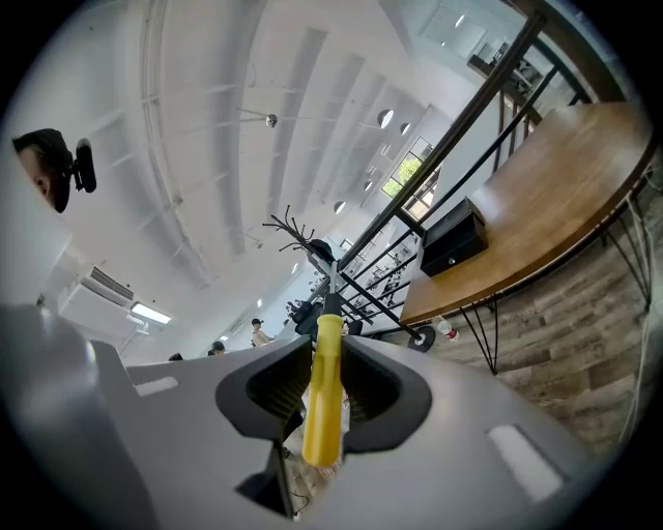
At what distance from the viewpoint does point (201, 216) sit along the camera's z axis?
8.355 ft

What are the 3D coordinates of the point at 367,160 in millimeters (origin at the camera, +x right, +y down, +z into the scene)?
(1525, -4112, 5681)

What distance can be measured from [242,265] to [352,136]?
5389mm

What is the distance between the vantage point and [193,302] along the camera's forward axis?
341.4 centimetres

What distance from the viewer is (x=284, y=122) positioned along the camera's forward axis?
2.592 metres

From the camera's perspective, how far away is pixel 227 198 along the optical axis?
2817 mm

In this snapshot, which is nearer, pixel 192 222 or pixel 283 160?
pixel 192 222

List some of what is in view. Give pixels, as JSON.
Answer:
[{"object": "screwdriver", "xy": [322, 414]}]

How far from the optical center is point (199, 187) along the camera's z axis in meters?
2.152

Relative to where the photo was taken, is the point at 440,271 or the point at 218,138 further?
the point at 218,138

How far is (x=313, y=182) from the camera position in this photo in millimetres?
4878

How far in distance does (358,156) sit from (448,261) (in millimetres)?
6377

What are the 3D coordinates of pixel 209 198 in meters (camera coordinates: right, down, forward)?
(-2.310, -1.217, 2.464)

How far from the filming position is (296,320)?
6.712 feet

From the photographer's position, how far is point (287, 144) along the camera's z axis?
119.09 inches

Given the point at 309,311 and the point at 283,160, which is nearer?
the point at 309,311

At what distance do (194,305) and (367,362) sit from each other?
5.236 metres

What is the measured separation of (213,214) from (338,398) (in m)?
3.790
